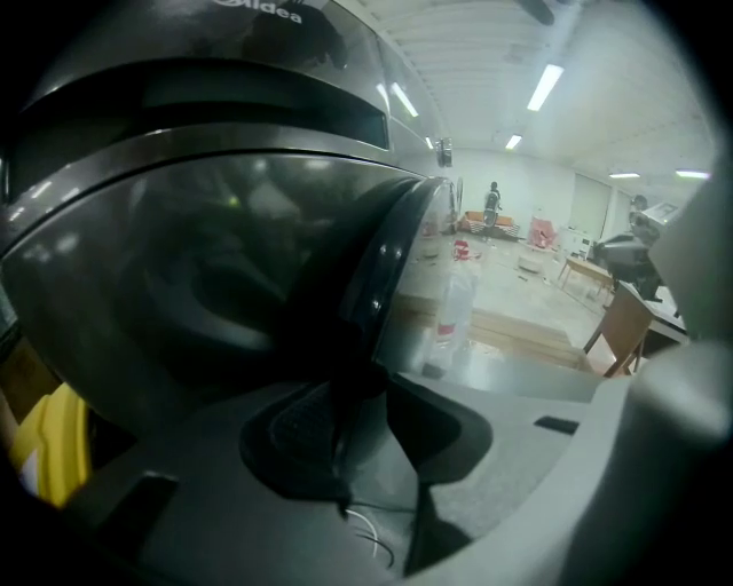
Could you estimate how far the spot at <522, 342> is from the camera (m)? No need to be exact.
I'd estimate 0.96m.
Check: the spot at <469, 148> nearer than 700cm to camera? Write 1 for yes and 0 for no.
1
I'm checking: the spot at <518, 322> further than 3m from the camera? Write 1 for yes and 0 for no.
0
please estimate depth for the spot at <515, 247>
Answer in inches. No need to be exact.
Somewhere near 139in.
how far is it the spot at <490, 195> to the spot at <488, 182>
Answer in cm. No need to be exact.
Around 40cm.
